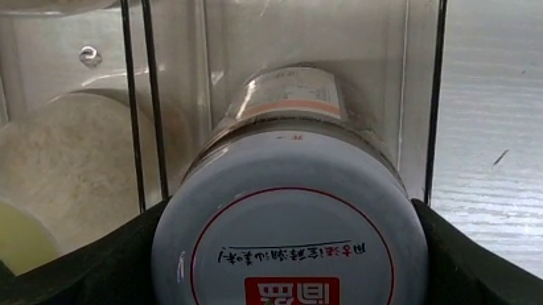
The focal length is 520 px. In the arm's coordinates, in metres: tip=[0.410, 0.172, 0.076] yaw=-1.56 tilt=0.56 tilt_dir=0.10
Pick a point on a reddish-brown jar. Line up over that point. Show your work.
Reddish-brown jar: at (288, 285)
Spot straight below the gripper: (293, 209)
Offset right in the picture ≈ 0.002 m
Offset up in the picture ≈ 0.002 m
Picture right, in the arm's axes = (cos(yaw), sin(yaw)) = (cos(-1.56), sin(-1.56)) = (0.011, -1.000)
Picture up, in the arm's axes = (-sin(yaw), cos(yaw)) = (1.000, 0.011)
Move = offset right · picture right + offset up · picture up = 0.002 · (0.011, -1.000) + 0.002 · (1.000, 0.011) = (0.002, -0.002) m
New position = tip + move = (0.410, 0.172) + (0.002, -0.002) = (0.412, 0.170) m
Distance to move = √(0.002² + (-0.002)²) = 0.003 m
Lined up already (within 0.02 m)? 0.003 < 0.02, so yes
